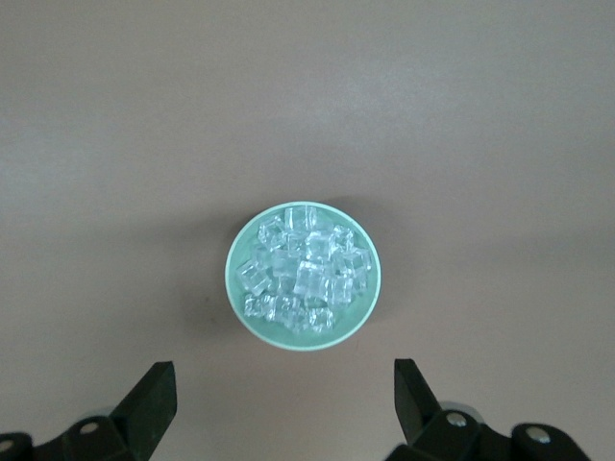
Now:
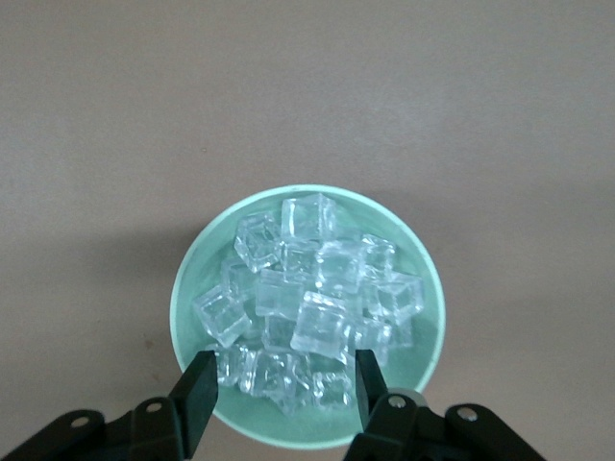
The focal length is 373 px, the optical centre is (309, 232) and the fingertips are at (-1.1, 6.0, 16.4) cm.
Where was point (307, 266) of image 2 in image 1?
[302, 246]
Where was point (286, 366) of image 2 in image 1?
[292, 305]
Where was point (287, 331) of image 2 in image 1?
[292, 284]
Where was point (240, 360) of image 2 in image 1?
[266, 303]
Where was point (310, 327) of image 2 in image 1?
[304, 281]
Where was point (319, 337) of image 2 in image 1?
[310, 287]
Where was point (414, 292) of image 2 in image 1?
[365, 258]
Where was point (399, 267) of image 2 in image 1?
[357, 244]
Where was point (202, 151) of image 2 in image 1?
[233, 177]
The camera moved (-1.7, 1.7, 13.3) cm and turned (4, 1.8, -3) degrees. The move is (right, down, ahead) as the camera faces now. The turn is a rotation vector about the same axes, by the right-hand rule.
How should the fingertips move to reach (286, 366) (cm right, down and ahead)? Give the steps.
Same point in image 1: (292, 305)
Lens distortion: small
With the camera's turn undone = (292, 305) rotated by (-4, -1.8, 3) degrees = (275, 331)
Parallax in y = 331 - 366 = -35 px
Pixels from centre = 331 - 232 = 99 px
Depth = (focal length * move down - pixels from centre * move ahead) / parallax = (373 * 1.7 - 99 * 13.3) / (-35) = (634.1 - 1316.7) / (-35) = -682.6 / (-35) = 19.5 cm
Right of the camera = (x - centre x) * depth / focal length = (286 - 309) * 19.5 / 373 = -1.2 cm
Down from the camera = (y - centre y) * depth / focal length = (366 - 232) * 19.5 / 373 = 7.0 cm
Offset = (right, down, depth) - fingertips = (-1.2, 7.0, 19.5) - (-1.1, 6.0, 16.4) = (-0.1, 1.0, 3.1) cm
Between the fingers? no
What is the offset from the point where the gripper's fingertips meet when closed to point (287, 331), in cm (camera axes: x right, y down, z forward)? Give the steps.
Same point in image 1: (292, 284)
Lens distortion: small
With the camera's turn undone = (292, 284) rotated by (-4, -1.8, 3) degrees = (277, 310)
Parallax in y = 310 - 331 = -21 px
Pixels from centre = 310 - 232 = 78 px
Depth = (focal length * move down - pixels from centre * move ahead) / parallax = (373 * 1.7 - 78 * 13.3) / (-21) = (634.1 - 1037.4) / (-21) = -403.3 / (-21) = 19.2 cm
Right of the camera = (x - centre x) * depth / focal length = (287 - 309) * 19.2 / 373 = -1.1 cm
Down from the camera = (y - centre y) * depth / focal length = (331 - 232) * 19.2 / 373 = 5.1 cm
Offset = (right, down, depth) - fingertips = (-1.1, 5.1, 19.2) - (-1.1, 6.0, 16.4) = (0.0, -0.9, 2.8) cm
Between the fingers? no
